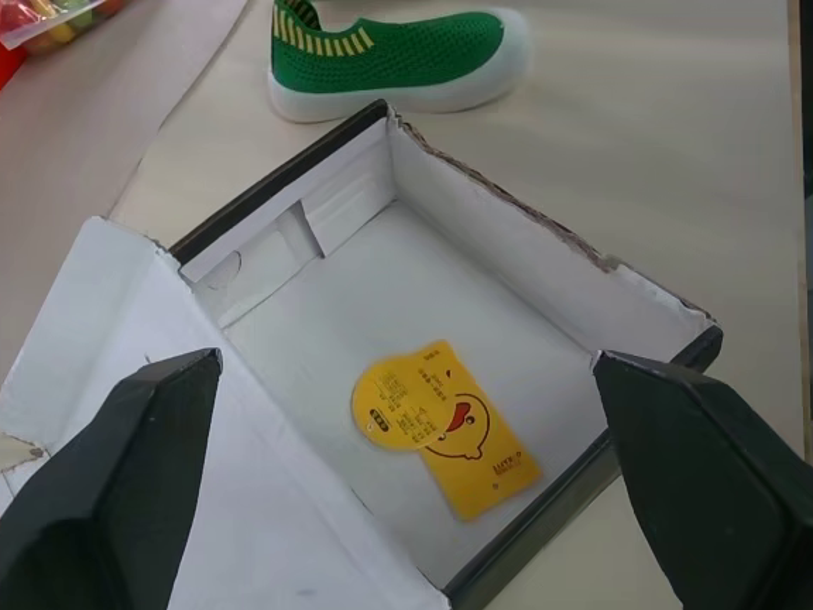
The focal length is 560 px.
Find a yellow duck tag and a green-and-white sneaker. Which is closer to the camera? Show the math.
Yellow duck tag: pixel (480, 465), depth ≈ 23.6 cm
Green-and-white sneaker: pixel (455, 62), depth ≈ 32.1 cm
Compare the depths: 23.6 < 32.1
Closer: yellow duck tag
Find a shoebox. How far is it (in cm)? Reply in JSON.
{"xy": [373, 250], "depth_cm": 29.5}
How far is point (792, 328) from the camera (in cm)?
23.3
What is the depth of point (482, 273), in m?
0.276
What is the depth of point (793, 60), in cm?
30.4
